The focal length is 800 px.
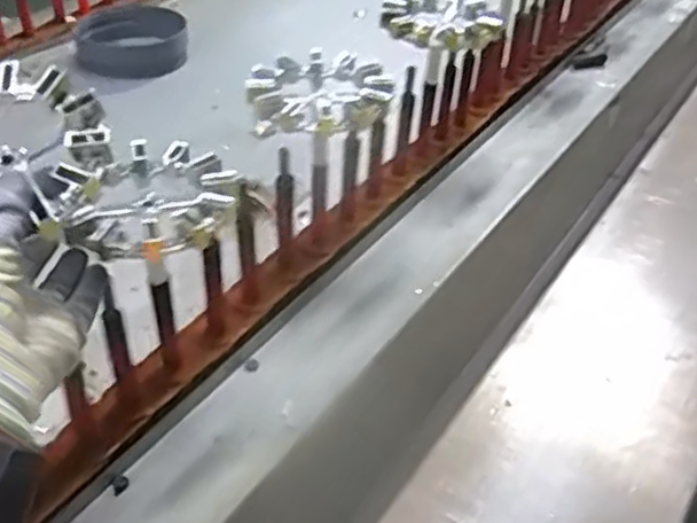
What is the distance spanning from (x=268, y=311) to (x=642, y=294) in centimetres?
57.7

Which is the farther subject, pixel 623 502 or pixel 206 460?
pixel 623 502

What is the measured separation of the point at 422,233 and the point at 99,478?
0.414 m

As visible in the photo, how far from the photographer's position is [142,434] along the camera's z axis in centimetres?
61.5

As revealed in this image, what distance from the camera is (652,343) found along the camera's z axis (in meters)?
0.991

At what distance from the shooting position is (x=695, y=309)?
1037 millimetres

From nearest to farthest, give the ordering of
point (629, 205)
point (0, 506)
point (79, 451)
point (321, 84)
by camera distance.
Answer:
1. point (0, 506)
2. point (79, 451)
3. point (321, 84)
4. point (629, 205)

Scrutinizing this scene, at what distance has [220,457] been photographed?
0.617 meters

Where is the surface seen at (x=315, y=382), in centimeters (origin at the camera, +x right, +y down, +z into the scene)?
(-2.8, 10.3, 68.0)

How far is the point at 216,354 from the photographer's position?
0.674 meters

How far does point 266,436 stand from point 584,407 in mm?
433

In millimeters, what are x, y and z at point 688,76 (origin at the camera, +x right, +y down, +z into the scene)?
(648, -353, 1536)

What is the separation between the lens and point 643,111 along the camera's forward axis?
1365 mm

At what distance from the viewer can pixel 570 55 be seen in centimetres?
118.4

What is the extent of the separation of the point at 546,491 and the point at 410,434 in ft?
0.484

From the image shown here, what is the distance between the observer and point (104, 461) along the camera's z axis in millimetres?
591

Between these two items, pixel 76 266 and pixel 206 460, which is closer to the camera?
pixel 76 266

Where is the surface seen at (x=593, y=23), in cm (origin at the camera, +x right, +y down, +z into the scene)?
(38.3, -37.3, 125.7)

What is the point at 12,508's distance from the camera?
339mm

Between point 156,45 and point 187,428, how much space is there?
27.11 inches

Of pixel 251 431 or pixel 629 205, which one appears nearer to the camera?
pixel 251 431

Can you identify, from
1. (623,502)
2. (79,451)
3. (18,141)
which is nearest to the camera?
(18,141)

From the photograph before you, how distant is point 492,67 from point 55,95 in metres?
0.672
